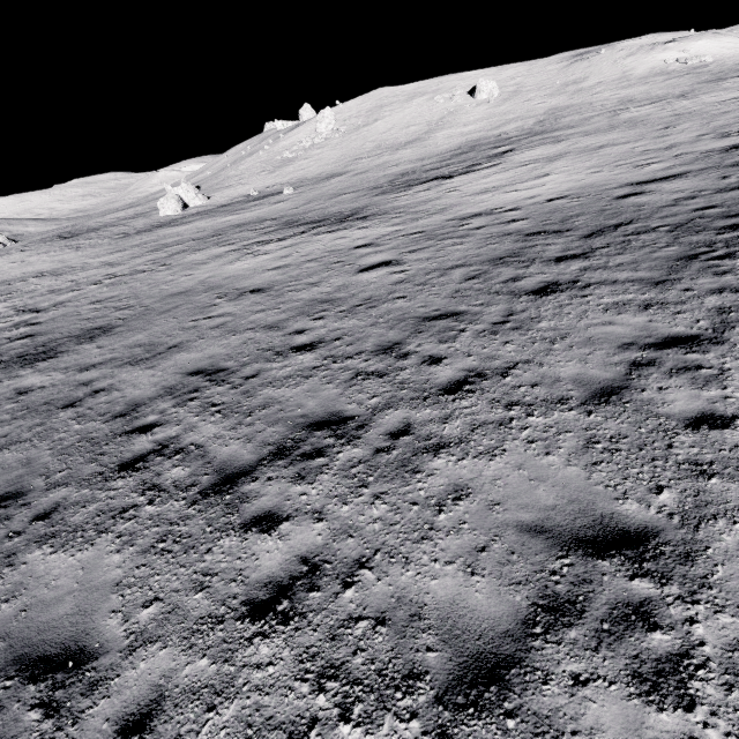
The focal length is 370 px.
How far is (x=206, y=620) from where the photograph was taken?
3920 mm

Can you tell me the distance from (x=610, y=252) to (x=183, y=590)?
1160 centimetres

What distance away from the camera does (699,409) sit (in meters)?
4.85

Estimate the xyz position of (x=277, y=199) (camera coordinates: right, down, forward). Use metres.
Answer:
(-8.96, -16.62, 36.06)

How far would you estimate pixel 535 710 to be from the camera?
281cm

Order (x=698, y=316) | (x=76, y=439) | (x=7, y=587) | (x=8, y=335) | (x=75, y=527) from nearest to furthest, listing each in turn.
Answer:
(x=7, y=587) < (x=75, y=527) < (x=698, y=316) < (x=76, y=439) < (x=8, y=335)

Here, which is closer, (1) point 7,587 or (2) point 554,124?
(1) point 7,587

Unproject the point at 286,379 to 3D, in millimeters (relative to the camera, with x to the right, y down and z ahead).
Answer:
(-1748, 208, 7824)

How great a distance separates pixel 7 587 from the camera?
484 centimetres

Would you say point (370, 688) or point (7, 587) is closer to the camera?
point (370, 688)

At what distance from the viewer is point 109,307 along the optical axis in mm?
16328

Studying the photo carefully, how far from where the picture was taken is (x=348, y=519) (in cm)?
460

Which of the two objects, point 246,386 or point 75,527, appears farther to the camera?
point 246,386

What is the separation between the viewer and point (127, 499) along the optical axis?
5.76m

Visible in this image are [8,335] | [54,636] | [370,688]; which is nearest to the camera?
[370,688]

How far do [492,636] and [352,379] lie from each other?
477 centimetres

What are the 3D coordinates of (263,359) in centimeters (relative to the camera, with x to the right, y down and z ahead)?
(-253, -23, 884)

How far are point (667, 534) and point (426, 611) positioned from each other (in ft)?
8.22

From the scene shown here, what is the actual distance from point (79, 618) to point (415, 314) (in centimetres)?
785

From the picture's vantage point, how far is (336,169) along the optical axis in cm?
4341

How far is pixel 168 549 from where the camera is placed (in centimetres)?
480

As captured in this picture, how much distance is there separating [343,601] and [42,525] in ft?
16.8

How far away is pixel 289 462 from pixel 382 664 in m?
3.01
